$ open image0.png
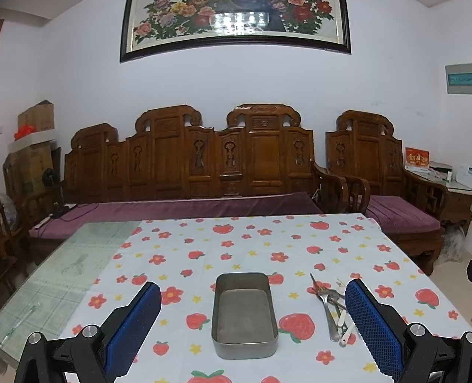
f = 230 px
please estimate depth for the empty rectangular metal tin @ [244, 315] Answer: 0.44 metres.
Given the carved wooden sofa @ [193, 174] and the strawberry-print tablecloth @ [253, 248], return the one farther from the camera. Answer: The carved wooden sofa.
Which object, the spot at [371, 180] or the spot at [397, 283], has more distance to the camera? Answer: The spot at [371, 180].
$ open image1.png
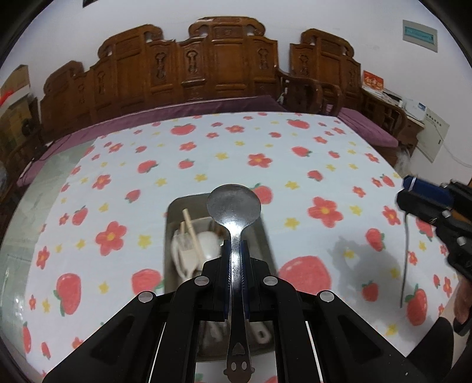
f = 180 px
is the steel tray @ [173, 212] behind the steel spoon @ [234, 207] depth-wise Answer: Yes.
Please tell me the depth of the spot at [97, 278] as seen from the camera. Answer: 0.20 metres.
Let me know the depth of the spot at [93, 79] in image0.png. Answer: 1.50 metres.
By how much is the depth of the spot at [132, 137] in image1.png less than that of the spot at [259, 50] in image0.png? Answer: 0.94 metres.
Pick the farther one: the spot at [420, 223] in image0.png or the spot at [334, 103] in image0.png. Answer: The spot at [334, 103] in image0.png.
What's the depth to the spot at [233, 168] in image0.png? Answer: 1.58 metres.
